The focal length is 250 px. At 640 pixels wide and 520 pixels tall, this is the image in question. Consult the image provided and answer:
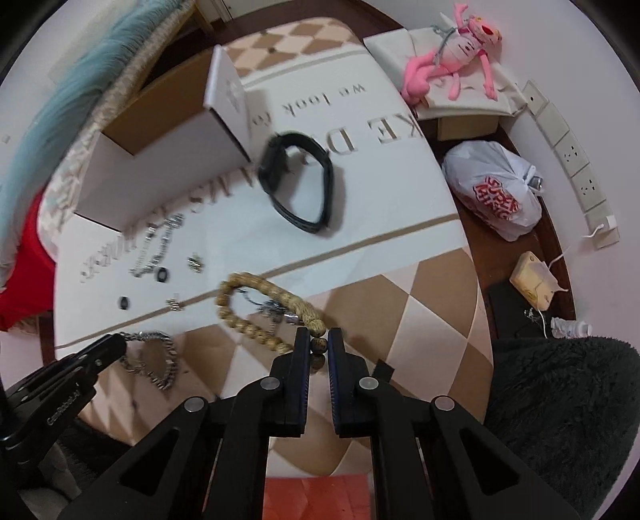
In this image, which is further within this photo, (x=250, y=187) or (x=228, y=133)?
(x=250, y=187)

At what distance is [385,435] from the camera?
51mm

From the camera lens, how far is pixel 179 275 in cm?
18.3

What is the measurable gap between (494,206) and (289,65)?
465 mm

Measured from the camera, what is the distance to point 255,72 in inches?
8.66

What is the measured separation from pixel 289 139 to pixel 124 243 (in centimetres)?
20.7

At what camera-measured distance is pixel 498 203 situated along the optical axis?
1.315ft

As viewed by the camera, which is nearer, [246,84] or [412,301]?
[412,301]

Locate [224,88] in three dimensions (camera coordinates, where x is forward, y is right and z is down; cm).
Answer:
(14.3, -7.3, -14.3)

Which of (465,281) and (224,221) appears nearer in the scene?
(465,281)

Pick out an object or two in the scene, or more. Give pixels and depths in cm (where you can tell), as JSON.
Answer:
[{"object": "white plastic bag", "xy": [496, 192], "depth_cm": 39.8}, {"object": "pink plush toy", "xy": [452, 48]}, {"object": "wooden bead bracelet", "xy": [256, 296]}]

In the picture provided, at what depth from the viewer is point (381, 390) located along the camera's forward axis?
0.071 m

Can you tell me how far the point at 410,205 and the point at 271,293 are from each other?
11.2 centimetres

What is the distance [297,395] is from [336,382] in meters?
0.015

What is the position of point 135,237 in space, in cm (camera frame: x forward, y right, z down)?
(20.4, -19.0, -3.5)

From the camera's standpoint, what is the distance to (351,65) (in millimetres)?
196

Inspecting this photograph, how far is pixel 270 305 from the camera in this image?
0.537 ft

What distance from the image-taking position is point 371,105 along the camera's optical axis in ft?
0.592
